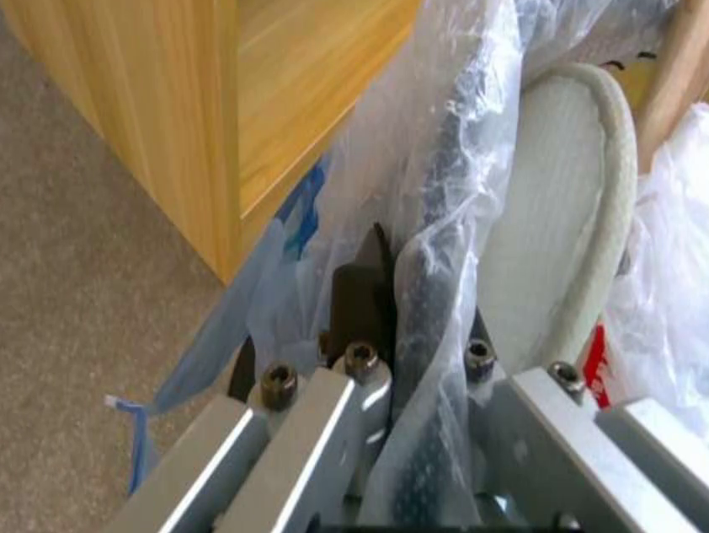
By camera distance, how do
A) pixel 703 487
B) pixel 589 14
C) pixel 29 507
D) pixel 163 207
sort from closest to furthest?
pixel 703 487, pixel 589 14, pixel 29 507, pixel 163 207

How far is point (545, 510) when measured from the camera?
0.258 ft

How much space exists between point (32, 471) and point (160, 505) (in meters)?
0.36

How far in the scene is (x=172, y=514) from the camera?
0.07 metres

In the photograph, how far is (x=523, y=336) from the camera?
0.13 meters

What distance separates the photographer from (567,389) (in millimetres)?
90

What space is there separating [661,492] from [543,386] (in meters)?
0.02

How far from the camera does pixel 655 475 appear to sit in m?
0.07

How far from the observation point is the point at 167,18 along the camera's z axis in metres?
0.24

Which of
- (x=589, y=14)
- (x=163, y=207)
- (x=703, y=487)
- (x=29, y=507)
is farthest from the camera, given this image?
(x=163, y=207)

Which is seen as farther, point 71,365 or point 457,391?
point 71,365

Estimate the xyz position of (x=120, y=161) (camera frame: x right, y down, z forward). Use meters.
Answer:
(-0.259, -0.087, 0.451)

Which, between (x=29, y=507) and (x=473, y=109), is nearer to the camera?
(x=473, y=109)

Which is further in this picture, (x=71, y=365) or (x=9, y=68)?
(x=9, y=68)

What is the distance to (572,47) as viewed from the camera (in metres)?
0.14

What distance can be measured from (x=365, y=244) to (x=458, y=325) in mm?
40

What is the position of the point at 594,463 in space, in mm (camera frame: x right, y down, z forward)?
(40, 25, 69)

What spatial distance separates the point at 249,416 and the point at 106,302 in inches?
15.02

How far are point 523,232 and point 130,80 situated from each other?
317mm

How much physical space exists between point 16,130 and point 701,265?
585 millimetres

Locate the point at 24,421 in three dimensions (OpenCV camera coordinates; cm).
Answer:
(-28.0, 9.8, 34.4)

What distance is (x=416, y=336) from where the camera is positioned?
0.10 m

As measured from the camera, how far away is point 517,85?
0.386ft
